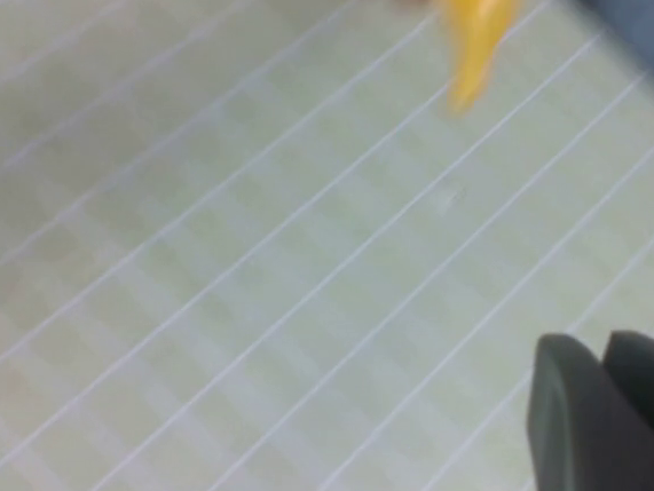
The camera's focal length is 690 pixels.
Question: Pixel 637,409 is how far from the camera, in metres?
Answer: 0.087 metres

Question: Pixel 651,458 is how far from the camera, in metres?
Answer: 0.073 metres

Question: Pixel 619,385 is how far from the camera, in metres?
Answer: 0.095 metres

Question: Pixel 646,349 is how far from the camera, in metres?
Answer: 0.107 metres

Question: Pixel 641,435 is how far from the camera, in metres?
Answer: 0.079 metres

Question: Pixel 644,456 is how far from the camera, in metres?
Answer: 0.074 metres

